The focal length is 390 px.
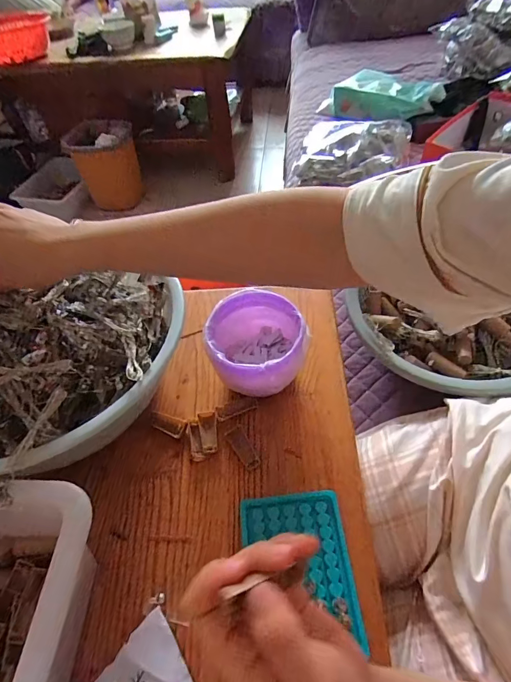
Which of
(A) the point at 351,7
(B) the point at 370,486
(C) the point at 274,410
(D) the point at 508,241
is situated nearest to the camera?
(D) the point at 508,241

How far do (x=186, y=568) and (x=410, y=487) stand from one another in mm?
237

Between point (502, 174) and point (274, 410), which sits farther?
point (274, 410)

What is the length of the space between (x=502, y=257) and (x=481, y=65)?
1.20 meters

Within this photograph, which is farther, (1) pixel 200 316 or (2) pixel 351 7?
(2) pixel 351 7

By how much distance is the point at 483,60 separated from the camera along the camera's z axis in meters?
1.04

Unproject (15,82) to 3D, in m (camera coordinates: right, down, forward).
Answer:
(-0.921, -0.991, 1.478)

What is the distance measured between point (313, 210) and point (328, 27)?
198.5 centimetres

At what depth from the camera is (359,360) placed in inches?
24.10

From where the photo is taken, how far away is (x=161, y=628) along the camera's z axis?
0.34 metres

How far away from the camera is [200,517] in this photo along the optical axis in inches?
15.43

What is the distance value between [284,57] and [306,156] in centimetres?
152.8

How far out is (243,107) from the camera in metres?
1.80

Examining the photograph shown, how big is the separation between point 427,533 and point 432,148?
2.326ft

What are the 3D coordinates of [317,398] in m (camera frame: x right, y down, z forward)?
(0.074, 0.069, 0.462)

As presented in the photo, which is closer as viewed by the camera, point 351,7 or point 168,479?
point 168,479

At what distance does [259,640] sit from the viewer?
0.568ft

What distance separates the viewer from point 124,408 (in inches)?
13.55

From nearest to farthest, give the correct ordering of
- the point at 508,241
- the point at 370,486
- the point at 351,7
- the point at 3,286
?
the point at 508,241 → the point at 3,286 → the point at 370,486 → the point at 351,7

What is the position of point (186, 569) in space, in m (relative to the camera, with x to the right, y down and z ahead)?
(-0.065, 0.215, 0.363)

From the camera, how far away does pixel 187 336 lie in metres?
0.53

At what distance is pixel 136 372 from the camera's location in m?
0.35

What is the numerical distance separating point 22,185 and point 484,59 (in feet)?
5.55
